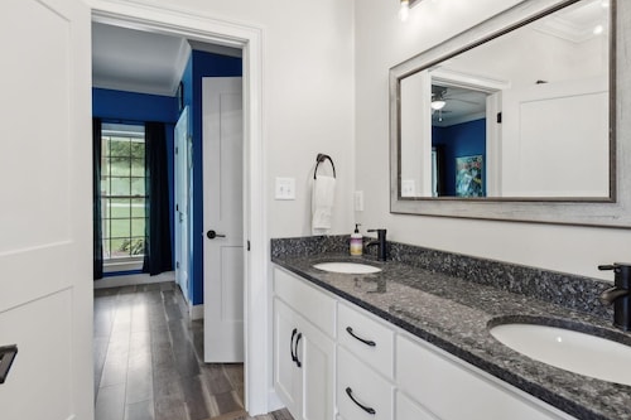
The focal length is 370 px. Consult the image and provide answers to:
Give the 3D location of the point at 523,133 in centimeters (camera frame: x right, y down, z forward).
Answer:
(75, -28, 131)

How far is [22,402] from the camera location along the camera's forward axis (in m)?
1.35

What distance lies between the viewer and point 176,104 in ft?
16.5

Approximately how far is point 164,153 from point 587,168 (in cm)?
495

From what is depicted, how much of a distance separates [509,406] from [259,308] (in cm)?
148

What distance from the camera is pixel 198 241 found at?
3.22m

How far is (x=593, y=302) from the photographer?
3.49ft

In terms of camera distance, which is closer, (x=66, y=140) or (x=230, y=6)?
(x=66, y=140)

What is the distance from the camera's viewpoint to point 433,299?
121 centimetres

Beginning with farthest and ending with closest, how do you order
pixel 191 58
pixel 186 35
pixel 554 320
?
pixel 191 58
pixel 186 35
pixel 554 320

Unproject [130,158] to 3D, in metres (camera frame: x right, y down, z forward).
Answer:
(-2.55, -0.72, 5.06)

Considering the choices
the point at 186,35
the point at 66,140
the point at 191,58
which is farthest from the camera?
the point at 191,58

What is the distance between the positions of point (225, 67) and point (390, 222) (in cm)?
219

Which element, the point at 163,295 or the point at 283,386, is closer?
the point at 283,386

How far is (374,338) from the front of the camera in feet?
3.87

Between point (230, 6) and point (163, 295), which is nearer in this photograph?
point (230, 6)

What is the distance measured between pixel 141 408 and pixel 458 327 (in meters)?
1.93

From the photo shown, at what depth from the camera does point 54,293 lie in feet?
4.82

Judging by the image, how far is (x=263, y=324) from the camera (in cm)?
206

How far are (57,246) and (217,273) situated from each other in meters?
1.32

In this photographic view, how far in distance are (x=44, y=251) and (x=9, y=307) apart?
0.22m

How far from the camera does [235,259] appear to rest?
2754 millimetres

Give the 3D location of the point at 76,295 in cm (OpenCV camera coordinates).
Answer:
(-102, 36, 159)
